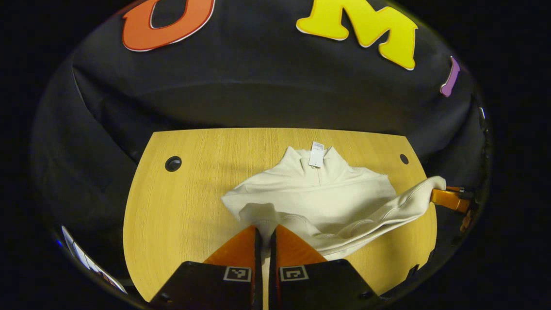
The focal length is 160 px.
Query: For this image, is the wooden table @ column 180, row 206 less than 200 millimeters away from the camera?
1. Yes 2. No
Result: 2. No
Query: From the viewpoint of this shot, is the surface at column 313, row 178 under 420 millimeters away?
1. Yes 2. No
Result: 1. Yes
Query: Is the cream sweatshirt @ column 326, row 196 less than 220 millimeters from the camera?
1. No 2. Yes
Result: 1. No
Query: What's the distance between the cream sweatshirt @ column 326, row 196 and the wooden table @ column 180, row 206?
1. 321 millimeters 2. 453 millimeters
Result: 1. 321 millimeters
